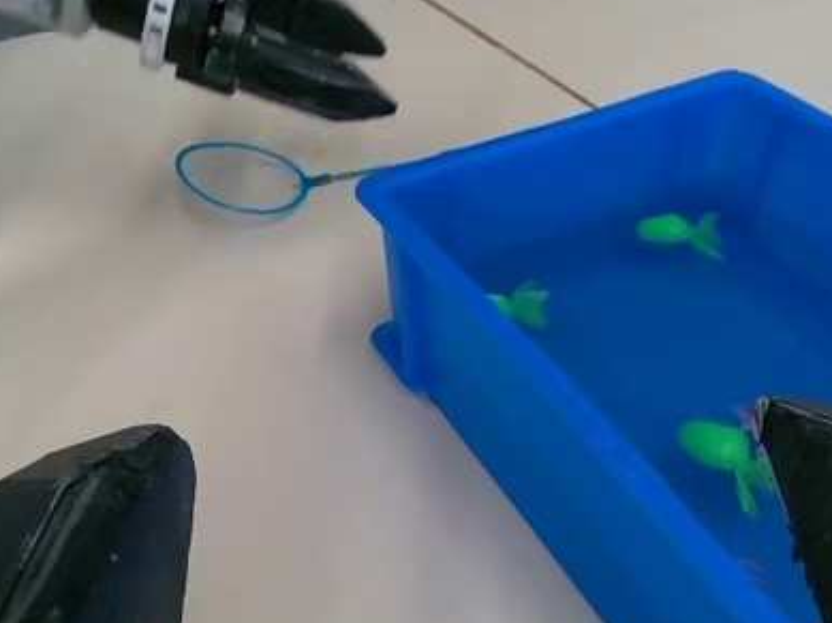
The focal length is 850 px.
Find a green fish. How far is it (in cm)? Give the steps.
Location: (668, 228)
Opposite edges: (645, 239), (719, 236)
Span in the image = sqrt((719 - 645)^2 + (239 - 236)^2) = 74 px
Physical span: about 3.4 cm
Depth = focal length * physical span / span in the image = 850 * 3.4 / 74 = 39.1 cm
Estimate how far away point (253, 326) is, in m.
0.379
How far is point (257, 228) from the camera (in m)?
0.436
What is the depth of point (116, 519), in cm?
7.1
